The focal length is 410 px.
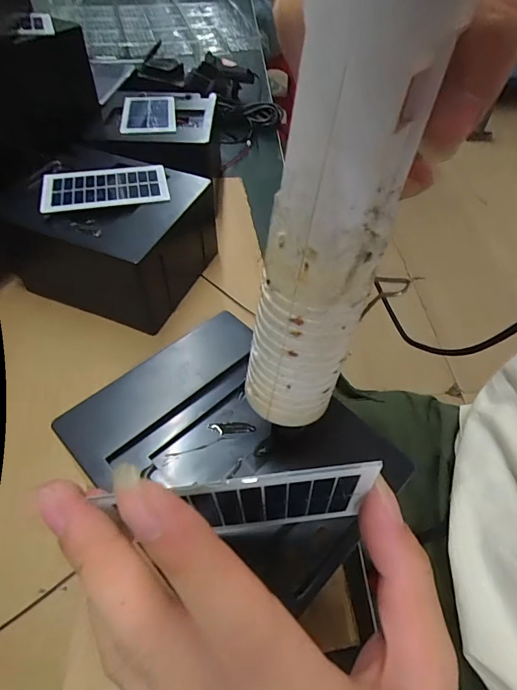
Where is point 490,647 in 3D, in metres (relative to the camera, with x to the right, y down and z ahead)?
(0.181, 0.236, 0.319)

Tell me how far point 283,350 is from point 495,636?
33.5 centimetres

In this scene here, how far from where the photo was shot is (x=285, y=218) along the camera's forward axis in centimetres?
12.2

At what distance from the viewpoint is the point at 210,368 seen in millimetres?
226

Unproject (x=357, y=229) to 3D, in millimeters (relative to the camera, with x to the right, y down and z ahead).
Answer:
(28, -33, 115)

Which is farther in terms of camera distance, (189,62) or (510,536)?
(189,62)

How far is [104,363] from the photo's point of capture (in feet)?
1.004

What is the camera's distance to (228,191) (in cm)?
47.5

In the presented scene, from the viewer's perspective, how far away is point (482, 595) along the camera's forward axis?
0.338 meters

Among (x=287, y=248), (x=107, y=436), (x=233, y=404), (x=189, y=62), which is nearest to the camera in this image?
(x=287, y=248)

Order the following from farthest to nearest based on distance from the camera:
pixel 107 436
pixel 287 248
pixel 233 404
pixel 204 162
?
1. pixel 204 162
2. pixel 233 404
3. pixel 107 436
4. pixel 287 248

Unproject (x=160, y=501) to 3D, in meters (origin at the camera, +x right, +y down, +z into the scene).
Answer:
(-0.025, 0.040, 0.104)

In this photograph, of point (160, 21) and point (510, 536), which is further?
point (160, 21)

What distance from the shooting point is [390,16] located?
0.084 meters

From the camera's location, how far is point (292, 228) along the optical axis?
121mm

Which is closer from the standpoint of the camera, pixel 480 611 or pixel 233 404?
pixel 233 404

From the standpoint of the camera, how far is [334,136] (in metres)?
0.100

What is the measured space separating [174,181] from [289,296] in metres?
0.248

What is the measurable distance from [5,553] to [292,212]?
0.245 m

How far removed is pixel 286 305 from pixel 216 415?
97mm

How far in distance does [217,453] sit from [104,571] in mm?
90

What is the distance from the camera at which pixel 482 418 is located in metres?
0.433

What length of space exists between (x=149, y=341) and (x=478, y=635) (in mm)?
351
